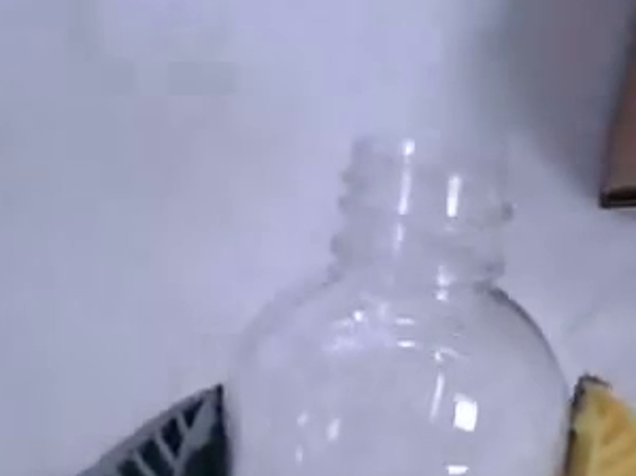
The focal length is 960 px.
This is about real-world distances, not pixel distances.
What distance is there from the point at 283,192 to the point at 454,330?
0.336 feet

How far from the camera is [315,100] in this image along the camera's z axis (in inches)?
8.44

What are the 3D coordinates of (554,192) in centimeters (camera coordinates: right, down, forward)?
(5.4, -1.0, 21.7)

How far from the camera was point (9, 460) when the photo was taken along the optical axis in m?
0.20

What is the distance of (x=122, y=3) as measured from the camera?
0.21m

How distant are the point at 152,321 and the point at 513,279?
8.1 cm

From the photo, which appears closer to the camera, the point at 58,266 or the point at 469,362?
the point at 469,362

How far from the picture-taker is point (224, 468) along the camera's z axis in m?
0.12

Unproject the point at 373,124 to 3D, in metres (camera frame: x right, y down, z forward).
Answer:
(0.012, -0.025, 0.215)

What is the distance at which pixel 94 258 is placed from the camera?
208 mm

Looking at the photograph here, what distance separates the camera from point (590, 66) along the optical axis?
220mm

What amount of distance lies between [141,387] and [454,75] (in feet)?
0.32

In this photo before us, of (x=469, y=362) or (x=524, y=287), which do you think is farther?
(x=524, y=287)

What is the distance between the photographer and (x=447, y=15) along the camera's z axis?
0.22 metres

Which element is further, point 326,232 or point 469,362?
point 326,232

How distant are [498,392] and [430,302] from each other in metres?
0.01

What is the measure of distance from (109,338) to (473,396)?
0.11 metres

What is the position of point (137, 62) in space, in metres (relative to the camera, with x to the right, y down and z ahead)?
(-0.039, -0.038, 0.212)

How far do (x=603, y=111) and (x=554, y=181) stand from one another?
20 mm

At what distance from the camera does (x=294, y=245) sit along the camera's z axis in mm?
211

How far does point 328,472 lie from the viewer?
113 millimetres
